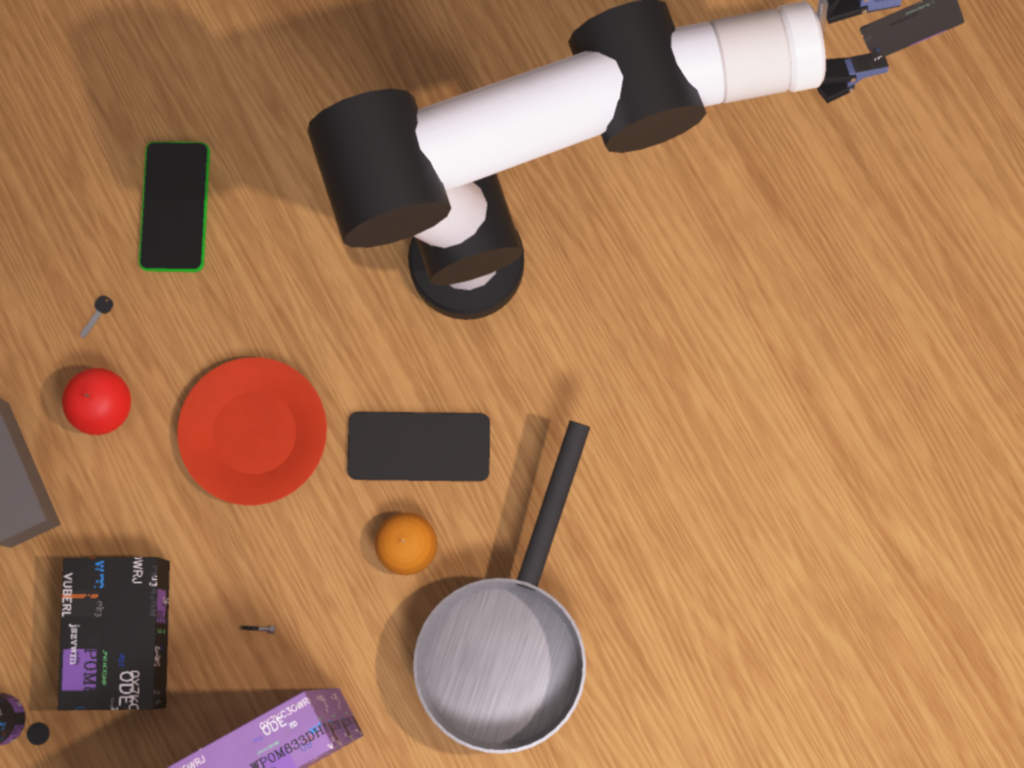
How far back from the lens is the spot at pixel (534, 52) (metres)? ~1.82 meters
What's the distance from my viewpoint to the spot at pixel (512, 649) (metres)? ~1.70 meters
Looking at this photo, what's the depth of the coin at pixel (38, 733) (metres)? ~1.70 meters
Which one is less deep in the scene, the spot at pixel (614, 82) or the phone at pixel (418, 446)? The spot at pixel (614, 82)
How far does the key at pixel (100, 310) lie from the point of view of this shot (metres)? ~1.77 meters
From where this photo was taken, how far away is the plate at pixel (252, 431) (metres)? ~1.75 meters
Can you tell how far the spot at pixel (283, 473) is from the camera (metres)? ~1.73 meters
